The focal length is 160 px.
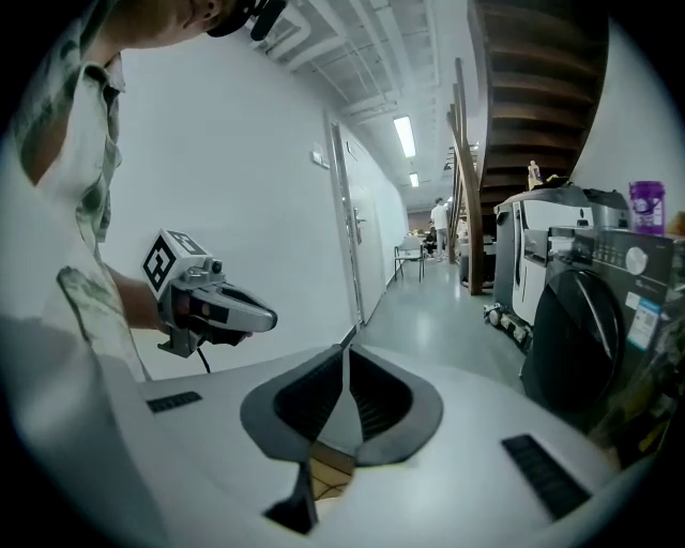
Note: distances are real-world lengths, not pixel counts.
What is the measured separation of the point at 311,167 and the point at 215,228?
32.27 inches

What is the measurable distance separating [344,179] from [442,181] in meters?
3.417

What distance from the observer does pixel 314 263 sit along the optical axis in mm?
1049

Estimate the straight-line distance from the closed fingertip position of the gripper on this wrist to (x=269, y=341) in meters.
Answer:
0.770

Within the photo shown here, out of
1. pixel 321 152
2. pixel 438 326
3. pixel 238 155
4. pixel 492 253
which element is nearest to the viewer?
pixel 238 155

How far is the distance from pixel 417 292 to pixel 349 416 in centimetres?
190.9

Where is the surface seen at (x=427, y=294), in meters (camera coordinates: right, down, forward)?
(1.164, 0.368, 2.091)

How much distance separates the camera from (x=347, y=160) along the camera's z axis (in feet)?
4.666

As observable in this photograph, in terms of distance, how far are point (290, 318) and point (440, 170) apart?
448.8 centimetres

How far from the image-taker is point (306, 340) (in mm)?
946

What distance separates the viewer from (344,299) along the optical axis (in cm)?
138.0

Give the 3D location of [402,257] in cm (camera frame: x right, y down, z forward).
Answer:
(104.1, -19.8, 275.5)

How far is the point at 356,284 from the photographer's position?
152.9 centimetres

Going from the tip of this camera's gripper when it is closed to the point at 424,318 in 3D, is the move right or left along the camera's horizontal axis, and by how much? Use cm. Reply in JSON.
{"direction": "right", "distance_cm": 84.5}

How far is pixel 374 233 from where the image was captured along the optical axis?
6.749 feet

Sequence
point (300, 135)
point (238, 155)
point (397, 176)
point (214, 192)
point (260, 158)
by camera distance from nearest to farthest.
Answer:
1. point (214, 192)
2. point (238, 155)
3. point (260, 158)
4. point (300, 135)
5. point (397, 176)

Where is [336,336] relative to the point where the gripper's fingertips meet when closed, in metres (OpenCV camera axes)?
(-0.054, 0.502, 1.147)

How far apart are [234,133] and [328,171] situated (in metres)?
0.809

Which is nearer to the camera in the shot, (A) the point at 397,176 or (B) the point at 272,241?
(B) the point at 272,241

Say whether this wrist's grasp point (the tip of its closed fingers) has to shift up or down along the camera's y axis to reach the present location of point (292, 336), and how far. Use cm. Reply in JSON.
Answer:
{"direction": "down", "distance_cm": 33.3}

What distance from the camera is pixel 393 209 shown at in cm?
333.3

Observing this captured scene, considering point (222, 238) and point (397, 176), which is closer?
point (222, 238)

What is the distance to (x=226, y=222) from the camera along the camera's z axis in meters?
0.557

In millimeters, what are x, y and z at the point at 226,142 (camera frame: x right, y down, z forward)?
(-518, -554, 507)

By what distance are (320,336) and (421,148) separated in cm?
385.7

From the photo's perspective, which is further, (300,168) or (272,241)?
(300,168)

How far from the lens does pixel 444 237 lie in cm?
362.2
